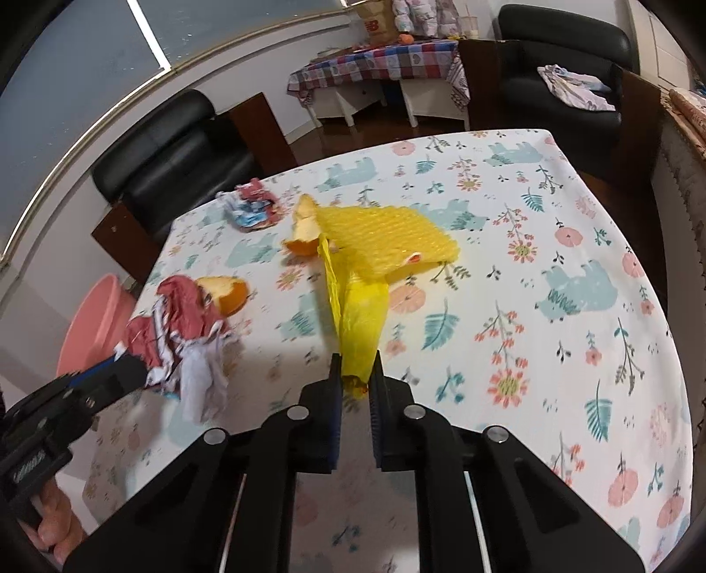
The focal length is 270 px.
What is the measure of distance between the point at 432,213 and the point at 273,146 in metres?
1.099

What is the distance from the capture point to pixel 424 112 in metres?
1.273

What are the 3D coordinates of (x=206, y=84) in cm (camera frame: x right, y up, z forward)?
(-94.1, 131.3, 115.8)

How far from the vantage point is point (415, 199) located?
0.216 m

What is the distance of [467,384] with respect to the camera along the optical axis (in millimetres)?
123

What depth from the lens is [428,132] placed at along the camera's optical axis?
4.297 ft

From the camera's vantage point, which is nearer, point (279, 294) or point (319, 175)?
point (279, 294)

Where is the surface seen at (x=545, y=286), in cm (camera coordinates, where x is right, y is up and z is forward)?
(11.7, 0.3, 13.6)

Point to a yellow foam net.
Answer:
(380,229)

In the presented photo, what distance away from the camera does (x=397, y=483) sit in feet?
0.340

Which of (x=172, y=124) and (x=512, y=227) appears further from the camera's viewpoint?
(x=172, y=124)

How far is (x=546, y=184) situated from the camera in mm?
181

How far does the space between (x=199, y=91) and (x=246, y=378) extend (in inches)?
67.47

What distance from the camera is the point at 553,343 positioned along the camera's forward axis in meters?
0.117

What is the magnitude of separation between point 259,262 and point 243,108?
1014mm

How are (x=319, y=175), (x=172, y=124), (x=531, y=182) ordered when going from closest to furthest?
(x=531, y=182) < (x=319, y=175) < (x=172, y=124)

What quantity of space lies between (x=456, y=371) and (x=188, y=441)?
18.5 cm

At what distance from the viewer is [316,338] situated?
0.554 ft
